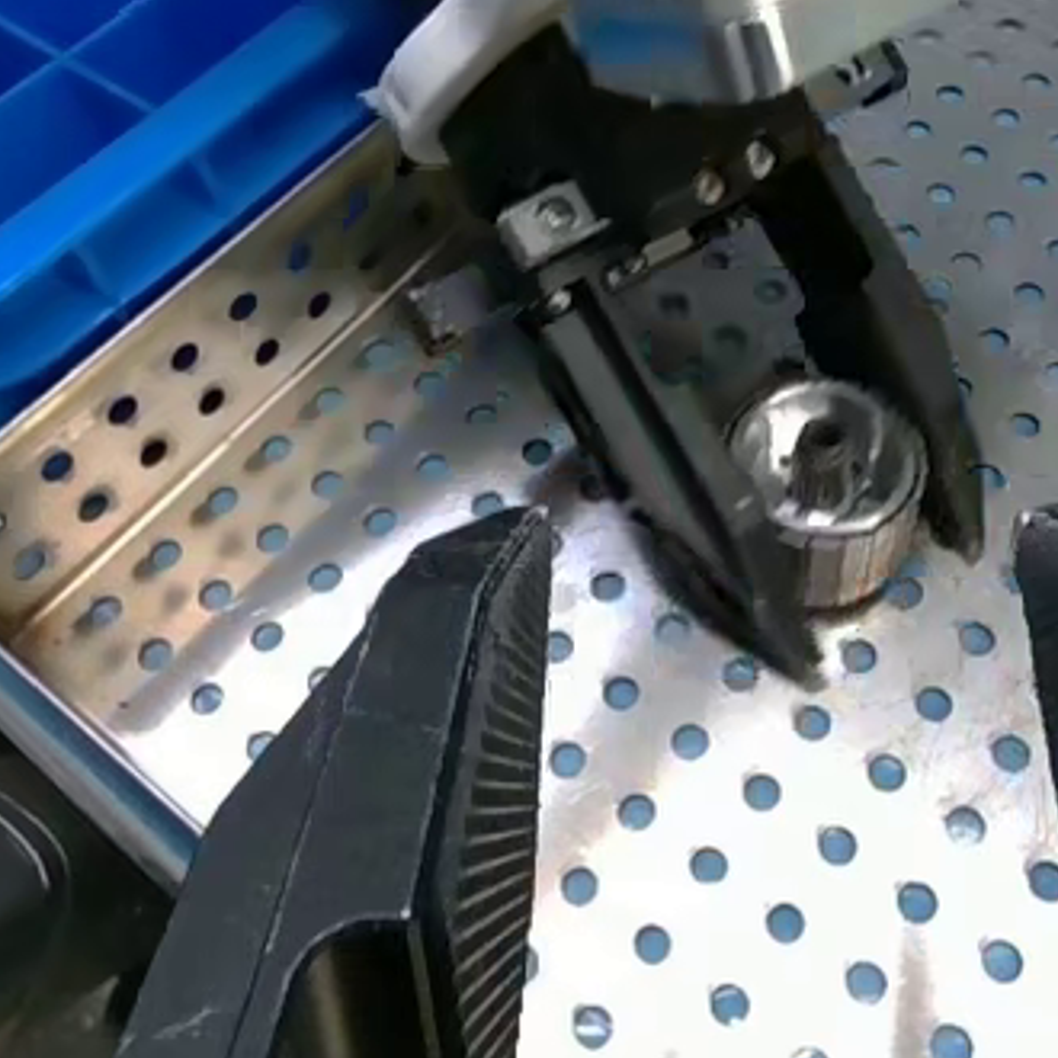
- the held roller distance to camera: 22.6 centimetres
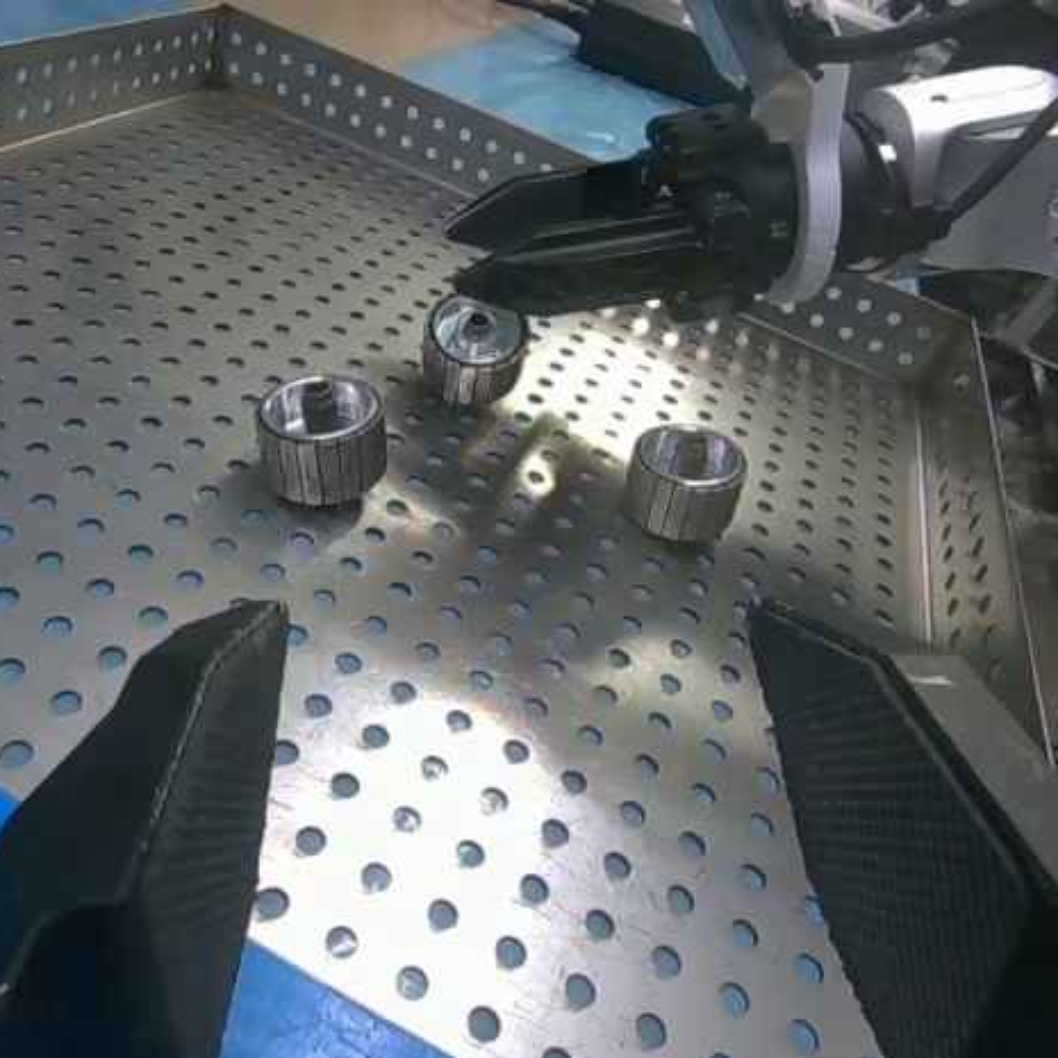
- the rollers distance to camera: 24.0 centimetres
